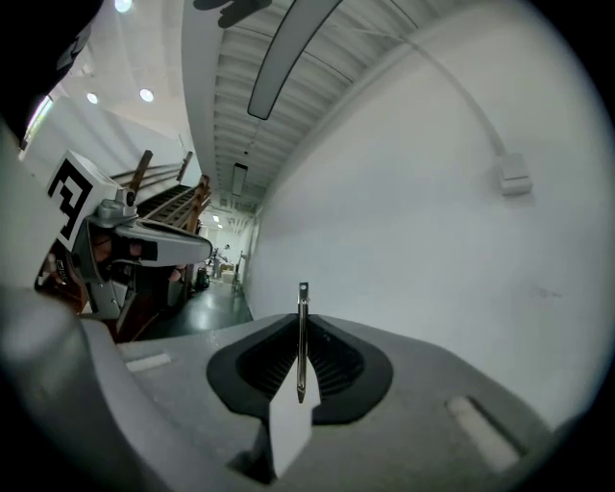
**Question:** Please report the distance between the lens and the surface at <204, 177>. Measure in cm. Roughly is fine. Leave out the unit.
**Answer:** 243

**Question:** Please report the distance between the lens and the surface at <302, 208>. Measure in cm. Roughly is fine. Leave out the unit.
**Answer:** 118

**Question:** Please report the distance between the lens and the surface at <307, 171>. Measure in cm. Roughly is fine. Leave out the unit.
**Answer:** 122

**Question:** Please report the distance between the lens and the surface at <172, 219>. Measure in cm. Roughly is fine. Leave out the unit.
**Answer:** 153

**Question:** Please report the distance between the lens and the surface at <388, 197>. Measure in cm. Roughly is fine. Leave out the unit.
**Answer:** 47

